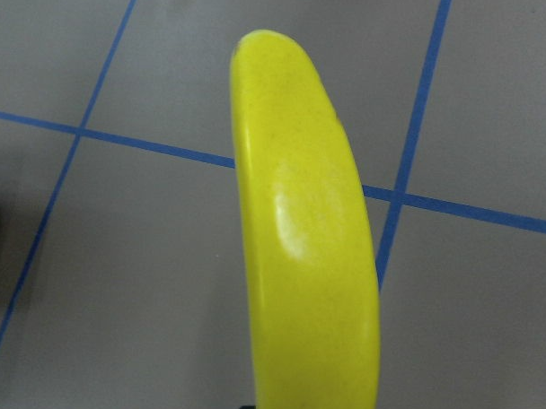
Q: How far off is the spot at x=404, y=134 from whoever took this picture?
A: About 372mm.
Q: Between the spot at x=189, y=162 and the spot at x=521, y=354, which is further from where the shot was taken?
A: The spot at x=189, y=162.
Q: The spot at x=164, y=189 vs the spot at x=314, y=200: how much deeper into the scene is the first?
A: About 329mm.
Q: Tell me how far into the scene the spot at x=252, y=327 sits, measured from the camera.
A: About 127mm.
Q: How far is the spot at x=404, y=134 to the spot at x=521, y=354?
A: About 196mm.
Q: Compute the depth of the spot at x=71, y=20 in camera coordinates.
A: About 597mm.
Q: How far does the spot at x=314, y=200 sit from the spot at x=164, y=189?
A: About 355mm.
